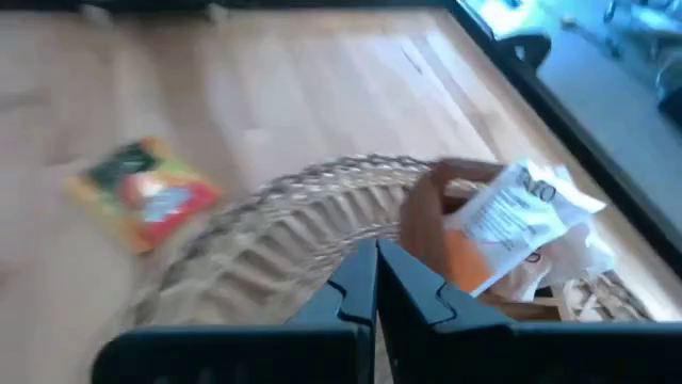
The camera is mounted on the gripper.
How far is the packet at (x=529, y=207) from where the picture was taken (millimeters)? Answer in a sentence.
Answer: From the viewpoint of this photo, the packet at (x=529, y=207) is 193mm away.
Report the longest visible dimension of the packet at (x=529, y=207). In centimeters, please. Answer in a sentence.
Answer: At its longest, the packet at (x=529, y=207) measures roughly 8.0cm.
